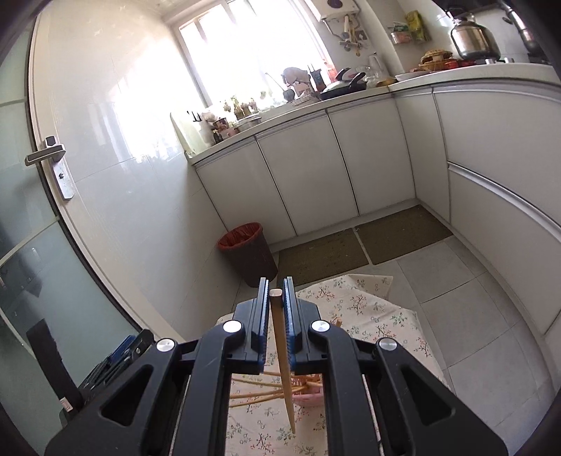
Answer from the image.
I wonder if the flowered tablecloth seen at column 372, row 309 is further away from the camera than the glossy white wall tiles seen at column 116, row 116. (Y/N)
N
How far apart are the glossy white wall tiles seen at column 116, row 116 and the spot at pixel column 155, row 328 in real space, point to point? No need to be exact. Use a full sentence.
The spot at pixel column 155, row 328 lies at a distance from the glossy white wall tiles seen at column 116, row 116 of about 82 cm.
what depth is the spot at pixel column 155, row 328 at
No need to be exact. Use a full sentence.
The spot at pixel column 155, row 328 is at a depth of 48 cm.
At what distance from the camera does the spot at pixel column 219, row 226 appear? No need to be exact. Use a full sentence.
The scene depth at the spot at pixel column 219, row 226 is 128 cm.
The spot at pixel column 417, row 199: less than 230 cm from camera? (Y/N)
Y
